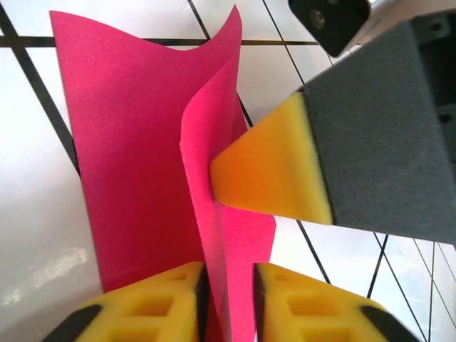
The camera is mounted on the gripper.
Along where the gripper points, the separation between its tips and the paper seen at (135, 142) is 3 cm.
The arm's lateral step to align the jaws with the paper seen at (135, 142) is 4 cm to the left.
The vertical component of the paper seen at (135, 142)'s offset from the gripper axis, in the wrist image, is 3 cm up.
